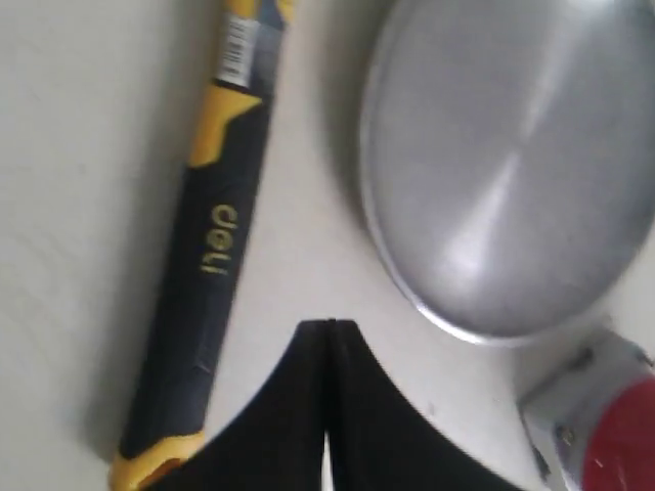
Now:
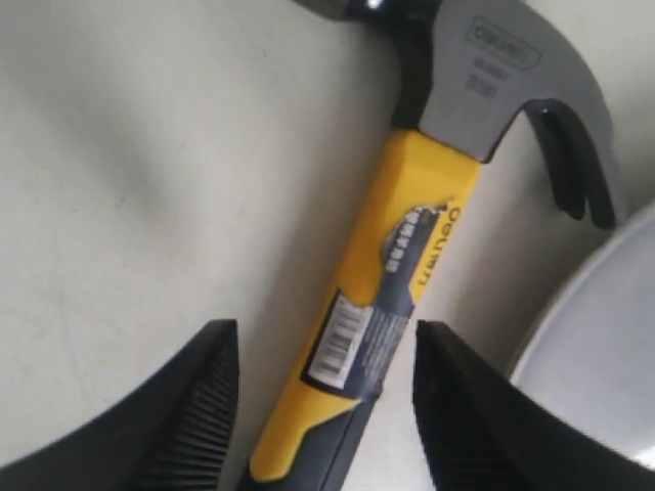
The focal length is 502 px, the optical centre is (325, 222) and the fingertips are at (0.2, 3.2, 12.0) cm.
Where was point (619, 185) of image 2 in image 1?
out of view
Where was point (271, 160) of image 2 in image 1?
out of view
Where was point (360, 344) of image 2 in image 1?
[250, 51]
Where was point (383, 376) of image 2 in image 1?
[273, 83]
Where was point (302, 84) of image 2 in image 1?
out of view
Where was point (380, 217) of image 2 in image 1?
out of view
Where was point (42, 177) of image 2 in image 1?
out of view
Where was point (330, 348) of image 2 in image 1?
[226, 54]
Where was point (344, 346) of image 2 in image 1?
[237, 51]
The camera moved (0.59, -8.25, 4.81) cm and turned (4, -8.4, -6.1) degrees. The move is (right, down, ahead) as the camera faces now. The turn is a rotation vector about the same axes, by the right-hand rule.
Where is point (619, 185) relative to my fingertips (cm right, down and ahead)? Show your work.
In image 1: out of view, so can't triangulate
Depth by eye ≈ 13.8 cm
Right of the camera = (x − centre x) × depth / focal length = (619 − 325) × 13.8 / 502 = 8.1 cm
Down from the camera = (y − centre y) × depth / focal length = (185 − 222) × 13.8 / 502 = -1.0 cm
Offset = (right, down, depth) − fingertips = (8.1, -1.0, 13.8) − (0.2, 3.2, 12.0) = (7.9, -4.2, 1.8) cm
Between the fingers? no
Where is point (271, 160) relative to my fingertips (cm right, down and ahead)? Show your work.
In image 1: out of view, so can't triangulate
Depth by eye ≈ 13.5 cm
Right of the camera = (x − centre x) × depth / focal length = (271 − 325) × 13.5 / 502 = -1.5 cm
Down from the camera = (y − centre y) × depth / focal length = (160 − 222) × 13.5 / 502 = -1.7 cm
Offset = (right, down, depth) − fingertips = (-1.5, -1.7, 13.5) − (0.2, 3.2, 12.0) = (-1.7, -4.9, 1.5) cm
Between the fingers? no
